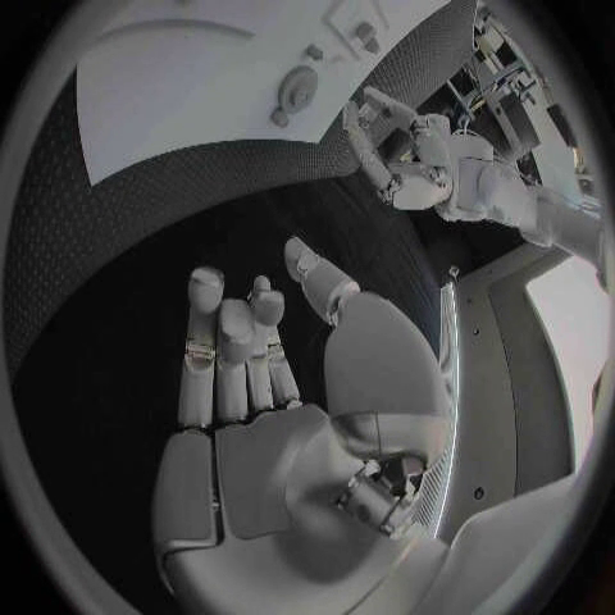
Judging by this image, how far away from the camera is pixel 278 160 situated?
29.7 centimetres

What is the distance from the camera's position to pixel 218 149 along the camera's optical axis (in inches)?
6.92

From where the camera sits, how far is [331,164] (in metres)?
0.478

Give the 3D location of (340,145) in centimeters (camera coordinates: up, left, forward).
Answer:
(36.2, -10.6, 39.7)

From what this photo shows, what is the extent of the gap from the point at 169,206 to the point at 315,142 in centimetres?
31.4

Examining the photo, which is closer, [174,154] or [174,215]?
[174,154]

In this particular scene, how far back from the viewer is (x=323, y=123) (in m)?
0.267

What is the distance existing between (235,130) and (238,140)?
20mm

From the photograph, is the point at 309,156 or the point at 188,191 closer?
the point at 188,191

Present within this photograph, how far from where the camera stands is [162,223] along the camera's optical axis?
19.4 centimetres

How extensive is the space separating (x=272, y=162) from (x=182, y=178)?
17.8 cm

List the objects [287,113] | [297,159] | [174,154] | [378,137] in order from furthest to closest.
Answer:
[378,137] → [297,159] → [287,113] → [174,154]

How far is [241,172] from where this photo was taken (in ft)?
0.823

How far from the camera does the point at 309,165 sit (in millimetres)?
398

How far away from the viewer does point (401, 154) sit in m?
1.095

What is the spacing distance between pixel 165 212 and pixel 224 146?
0.363 ft

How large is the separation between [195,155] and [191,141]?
0.069ft

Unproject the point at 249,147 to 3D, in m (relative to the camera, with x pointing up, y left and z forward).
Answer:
(0.194, 0.081, 0.214)

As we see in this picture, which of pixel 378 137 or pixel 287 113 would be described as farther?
pixel 378 137

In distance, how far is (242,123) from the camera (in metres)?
0.166

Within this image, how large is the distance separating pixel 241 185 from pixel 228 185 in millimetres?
31

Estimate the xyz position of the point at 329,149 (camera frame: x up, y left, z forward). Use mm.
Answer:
(336, -73, 384)

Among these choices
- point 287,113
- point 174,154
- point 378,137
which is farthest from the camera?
point 378,137
